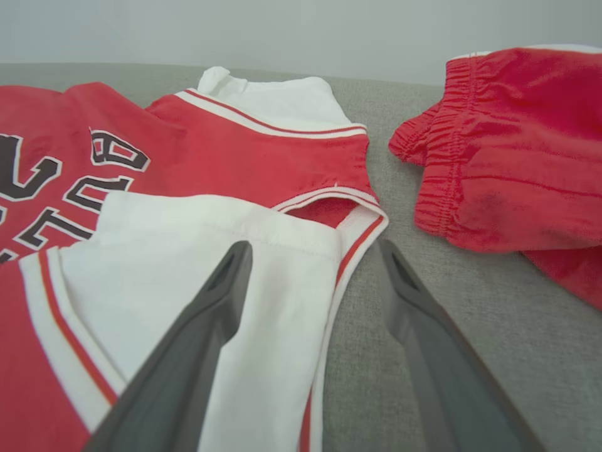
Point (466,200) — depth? The depth is 13.8 centimeters.
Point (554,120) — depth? The depth is 16.3 centimeters.
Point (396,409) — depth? The depth is 11.8 centimeters.
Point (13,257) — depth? The depth is 15.4 centimeters.
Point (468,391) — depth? The depth is 6.0 centimeters.
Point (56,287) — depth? The depth is 13.9 centimeters.
